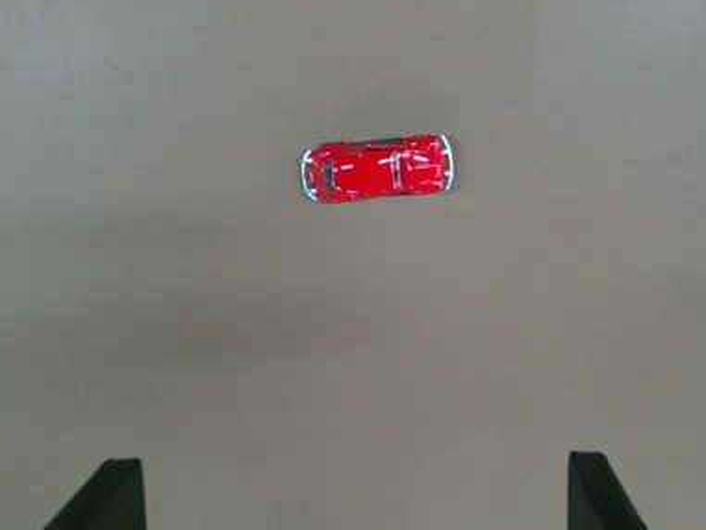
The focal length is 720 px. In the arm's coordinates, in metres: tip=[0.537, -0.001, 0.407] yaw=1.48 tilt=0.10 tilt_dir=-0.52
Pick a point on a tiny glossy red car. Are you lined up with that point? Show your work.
Tiny glossy red car: pixel (403, 165)
Where the gripper would land: (413, 187)
Gap right in the picture ≈ -0.008 m
Gap up in the picture ≈ 0.017 m
Picture right, in the arm's axes = (cos(yaw), sin(yaw)) = (cos(1.48), sin(1.48)) = (0.091, 0.996)
Picture up, in the arm's axes = (-sin(yaw), cos(yaw)) = (-0.996, 0.091)
Move = gap right × picture right + gap up × picture up = -0.008 × (0.091, 0.996) + 0.017 × (-0.996, 0.091) = (-0.018, -0.006) m
Goal = tip + move = (0.537, -0.001) + (-0.018, -0.006) = (0.519, -0.007) m
Distance to move = √((-0.018)² + (-0.006)²) = 0.019 m
Lined up (within 0.02 m)? 0.019 < 0.02, so yes
